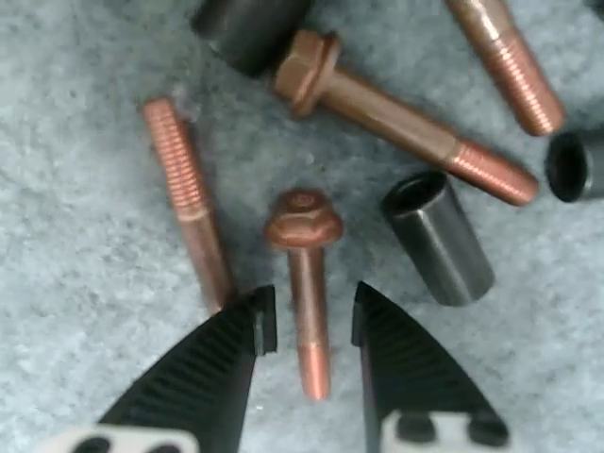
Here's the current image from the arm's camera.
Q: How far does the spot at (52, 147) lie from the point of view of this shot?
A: Somewhere near 10.1 cm.
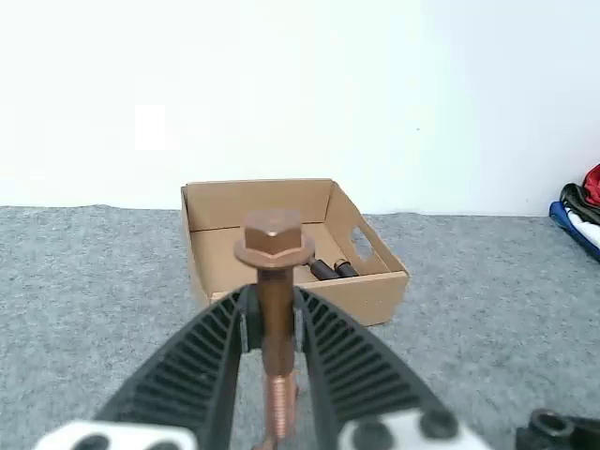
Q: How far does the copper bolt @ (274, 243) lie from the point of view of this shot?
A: Somewhere near 11.4 cm.
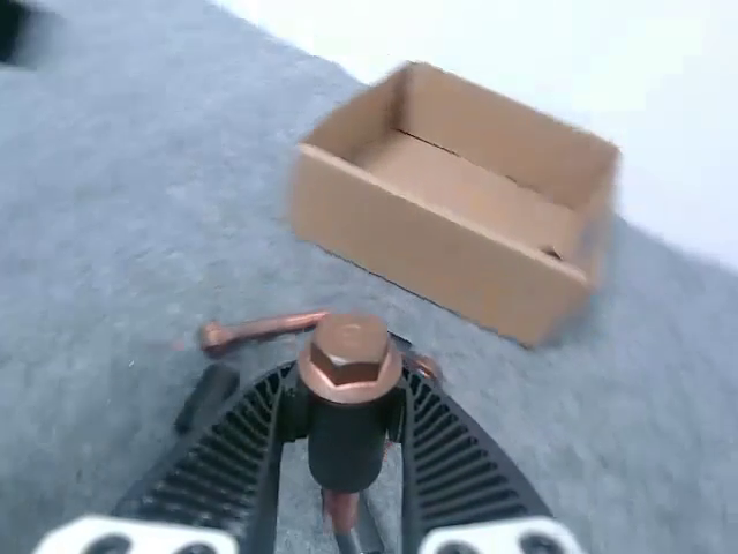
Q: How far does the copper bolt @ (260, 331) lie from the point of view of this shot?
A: Somewhere near 28.3 cm.
